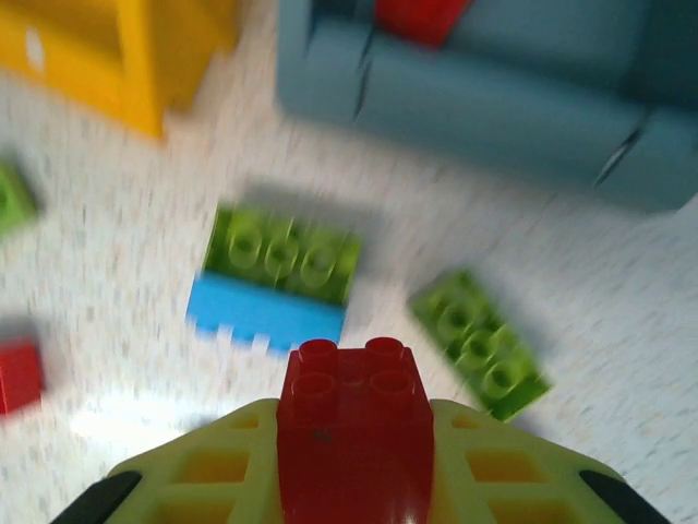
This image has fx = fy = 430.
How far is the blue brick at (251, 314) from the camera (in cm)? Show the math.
Actual size ≈ 6.2 cm
Opposite edges: (190, 298), (339, 338)
Apparent size = sqrt((339 - 190)^2 + (338 - 298)^2) = 154 px
Depth = focal length * actual size / apparent size = 430 * 6.2 / 154 = 17.3 cm
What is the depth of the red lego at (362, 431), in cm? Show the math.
Actual size ≈ 2.7 cm
Opposite edges: (278, 431), (432, 431)
Apparent size = 432 - 278 = 154 px
Depth = focal length * actual size / apparent size = 430 * 2.7 / 154 = 7.5 cm
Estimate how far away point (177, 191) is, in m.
0.204
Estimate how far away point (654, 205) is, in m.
0.153
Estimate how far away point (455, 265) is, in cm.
20.1
